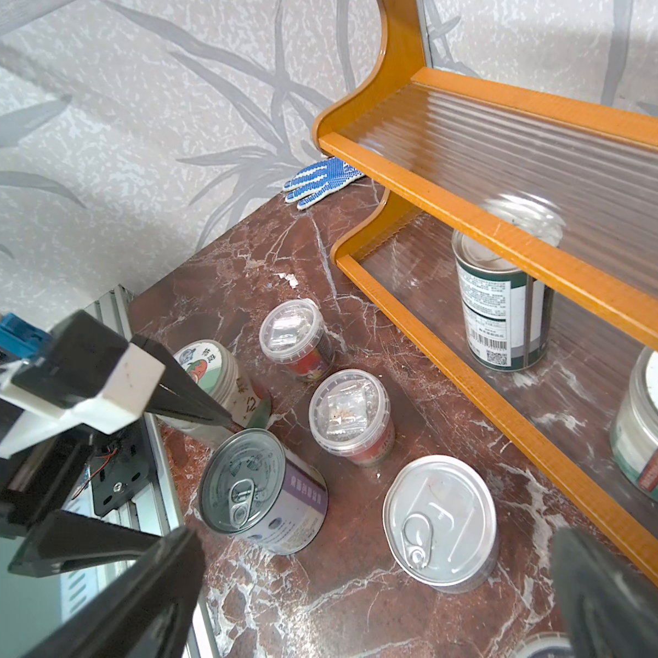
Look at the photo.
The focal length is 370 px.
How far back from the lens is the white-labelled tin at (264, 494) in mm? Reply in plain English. In this image, the depth of the white-labelled tin at (264, 494) is roughly 275 mm.
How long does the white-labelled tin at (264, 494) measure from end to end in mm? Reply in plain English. The true length of the white-labelled tin at (264, 494), not its pixel size, is 106 mm.
